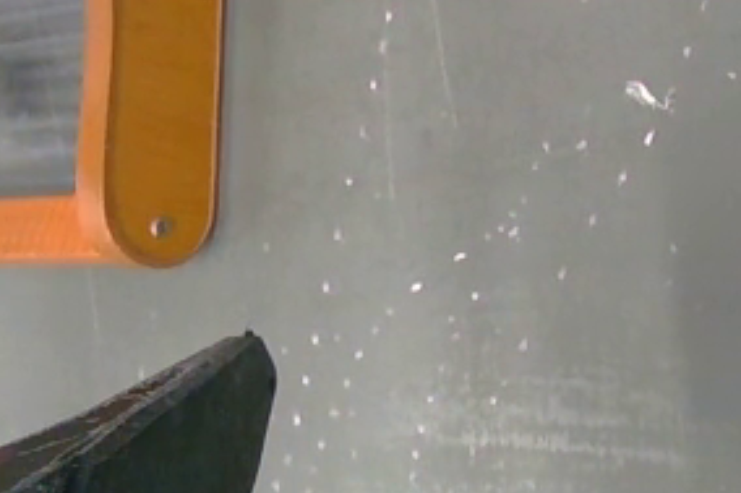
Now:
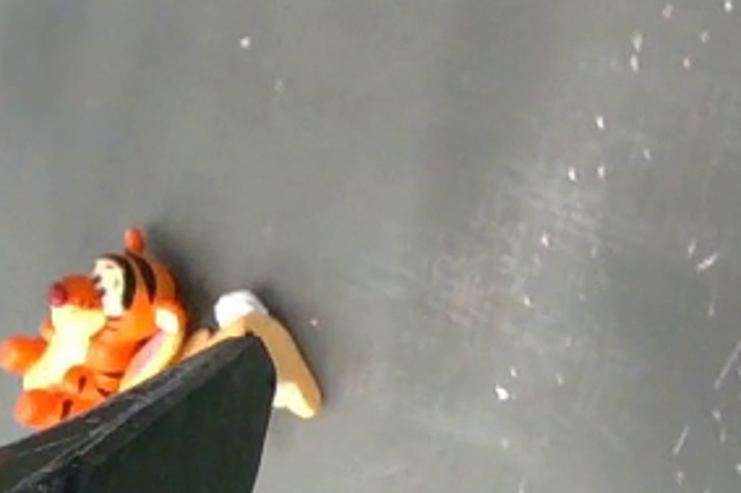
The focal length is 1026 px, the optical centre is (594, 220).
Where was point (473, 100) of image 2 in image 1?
out of view
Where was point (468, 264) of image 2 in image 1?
out of view
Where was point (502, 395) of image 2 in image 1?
out of view
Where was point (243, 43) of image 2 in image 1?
out of view
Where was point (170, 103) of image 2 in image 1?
out of view
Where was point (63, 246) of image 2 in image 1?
out of view
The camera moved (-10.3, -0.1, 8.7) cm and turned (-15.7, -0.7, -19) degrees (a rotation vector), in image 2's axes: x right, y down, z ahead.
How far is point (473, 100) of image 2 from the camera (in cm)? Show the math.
Same point in image 1: out of view, so can't triangulate
Estimated depth ≈ 23.0 cm
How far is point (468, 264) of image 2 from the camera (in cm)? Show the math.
Same point in image 1: out of view, so can't triangulate
Estimated depth ≈ 23.2 cm
